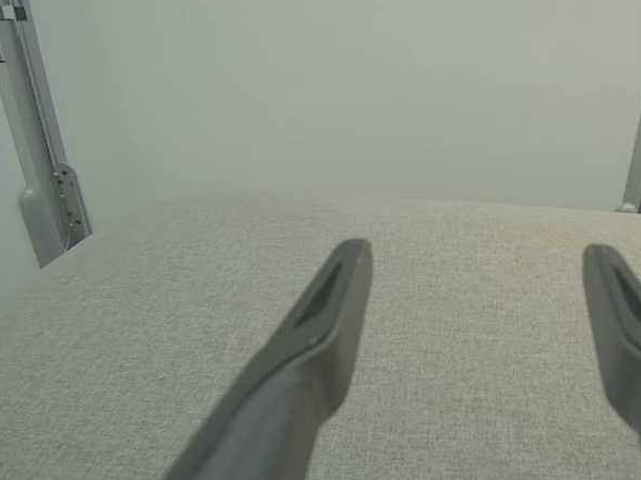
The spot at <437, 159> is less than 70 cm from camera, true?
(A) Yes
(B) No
B
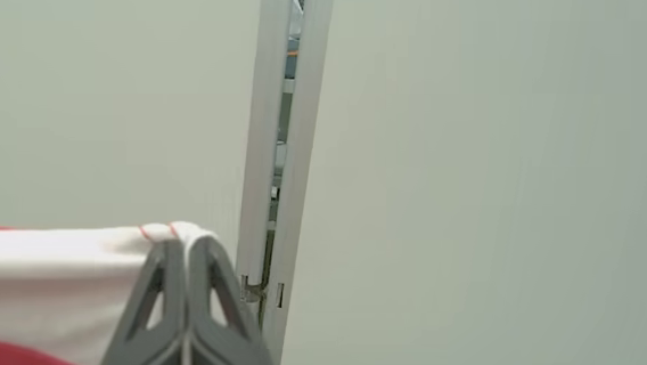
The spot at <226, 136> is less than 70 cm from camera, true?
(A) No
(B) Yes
B
